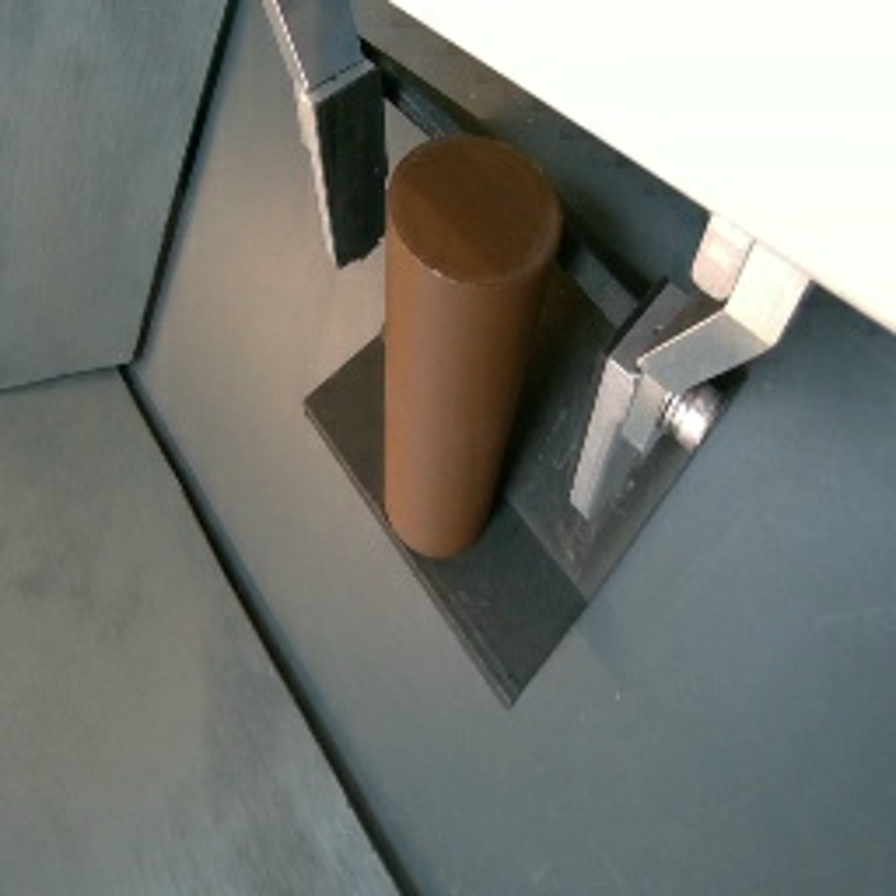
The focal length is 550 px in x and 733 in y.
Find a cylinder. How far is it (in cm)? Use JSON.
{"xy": [474, 229], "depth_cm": 12.1}
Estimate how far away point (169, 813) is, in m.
0.269
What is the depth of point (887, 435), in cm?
15.1
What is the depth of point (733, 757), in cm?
17.9
